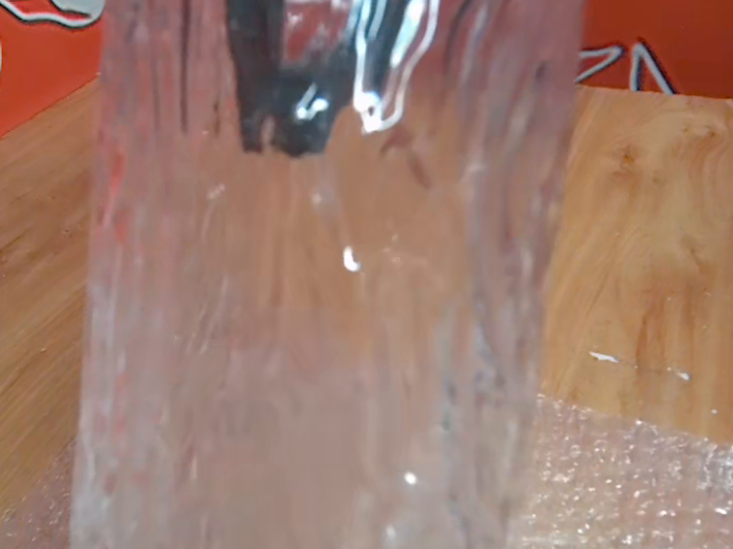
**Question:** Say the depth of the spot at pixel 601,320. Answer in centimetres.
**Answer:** Somewhere near 35.1 centimetres.

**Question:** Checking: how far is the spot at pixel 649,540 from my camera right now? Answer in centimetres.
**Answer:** 25.5 centimetres, roughly.

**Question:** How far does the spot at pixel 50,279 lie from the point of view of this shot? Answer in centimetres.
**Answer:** Close to 39.4 centimetres.

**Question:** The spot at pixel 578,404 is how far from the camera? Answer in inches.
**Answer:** The spot at pixel 578,404 sits about 12.1 inches away.

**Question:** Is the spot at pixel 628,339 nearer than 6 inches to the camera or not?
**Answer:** no

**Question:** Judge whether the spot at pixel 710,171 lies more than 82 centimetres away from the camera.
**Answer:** no

